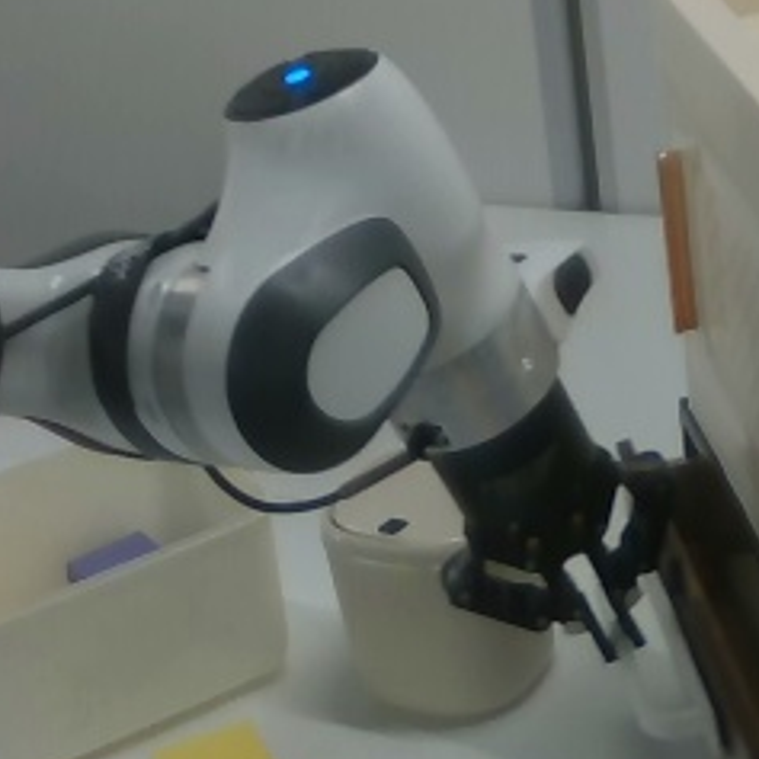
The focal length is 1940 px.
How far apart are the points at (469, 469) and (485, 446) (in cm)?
1.3
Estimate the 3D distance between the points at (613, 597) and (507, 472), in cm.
12.0
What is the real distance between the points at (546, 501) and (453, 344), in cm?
10.3
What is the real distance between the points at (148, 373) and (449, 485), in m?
0.179
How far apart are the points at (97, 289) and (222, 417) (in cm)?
9.5
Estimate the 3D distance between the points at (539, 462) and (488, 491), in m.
0.028
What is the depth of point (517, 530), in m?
0.961
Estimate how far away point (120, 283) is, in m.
0.816
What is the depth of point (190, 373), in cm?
77.9
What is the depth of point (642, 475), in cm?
97.0
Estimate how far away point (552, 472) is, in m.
0.917
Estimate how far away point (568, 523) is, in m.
0.957
